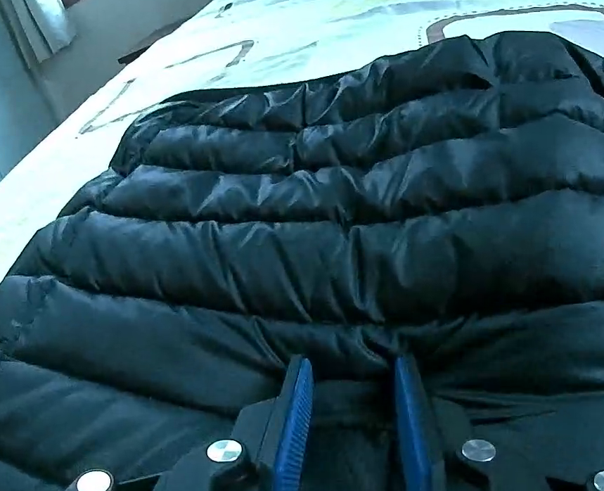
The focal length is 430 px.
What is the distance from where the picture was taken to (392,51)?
38.5 centimetres

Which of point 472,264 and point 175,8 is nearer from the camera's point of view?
point 472,264

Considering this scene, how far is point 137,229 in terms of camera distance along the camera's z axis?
6.06 inches

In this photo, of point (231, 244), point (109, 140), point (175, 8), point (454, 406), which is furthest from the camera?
point (175, 8)

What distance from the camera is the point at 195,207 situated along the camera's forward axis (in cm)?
15.8

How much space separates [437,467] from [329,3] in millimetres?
747

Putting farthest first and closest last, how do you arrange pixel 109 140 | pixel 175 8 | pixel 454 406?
1. pixel 175 8
2. pixel 109 140
3. pixel 454 406

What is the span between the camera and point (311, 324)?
0.398 feet

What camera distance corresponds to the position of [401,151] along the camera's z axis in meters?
0.152

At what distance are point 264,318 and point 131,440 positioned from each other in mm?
55

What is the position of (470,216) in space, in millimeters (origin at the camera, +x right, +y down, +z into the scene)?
(50, -9, 120)

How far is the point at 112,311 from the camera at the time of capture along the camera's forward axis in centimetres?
13.5

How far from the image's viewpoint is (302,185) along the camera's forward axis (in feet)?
0.497

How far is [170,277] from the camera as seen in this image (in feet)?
0.450

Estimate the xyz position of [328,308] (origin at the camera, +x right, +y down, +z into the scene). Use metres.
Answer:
(0.007, 0.018, 0.121)

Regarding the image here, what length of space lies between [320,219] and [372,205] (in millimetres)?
17

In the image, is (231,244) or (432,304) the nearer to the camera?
(432,304)

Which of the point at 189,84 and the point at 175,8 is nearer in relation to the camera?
the point at 189,84

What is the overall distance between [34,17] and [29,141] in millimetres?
645

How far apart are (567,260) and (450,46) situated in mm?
119

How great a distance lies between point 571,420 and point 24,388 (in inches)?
6.73

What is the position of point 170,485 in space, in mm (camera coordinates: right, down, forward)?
(-24, 40, 63)

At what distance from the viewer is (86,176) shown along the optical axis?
1.343ft
